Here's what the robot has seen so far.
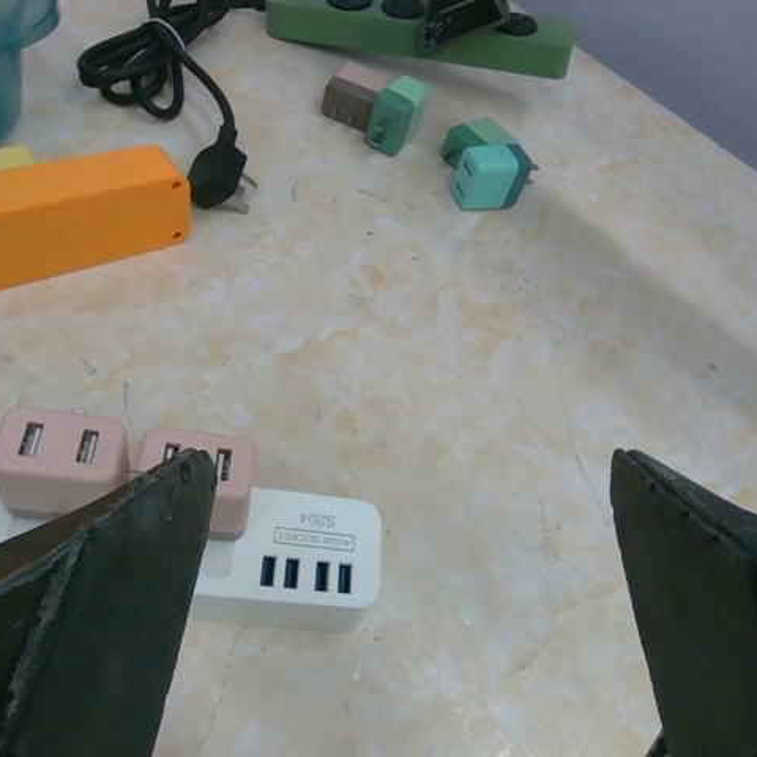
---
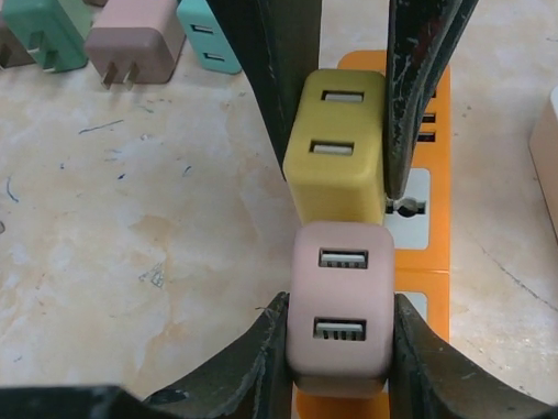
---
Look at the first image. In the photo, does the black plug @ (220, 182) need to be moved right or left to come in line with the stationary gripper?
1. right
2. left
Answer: 1. right
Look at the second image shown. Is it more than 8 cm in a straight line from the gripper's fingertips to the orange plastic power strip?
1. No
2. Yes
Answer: 1. No
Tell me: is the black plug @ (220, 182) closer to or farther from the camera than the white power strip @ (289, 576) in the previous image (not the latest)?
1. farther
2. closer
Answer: 1. farther
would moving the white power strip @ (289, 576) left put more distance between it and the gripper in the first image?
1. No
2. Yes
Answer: 2. Yes
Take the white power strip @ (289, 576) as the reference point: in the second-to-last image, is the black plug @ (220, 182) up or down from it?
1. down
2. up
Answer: 2. up
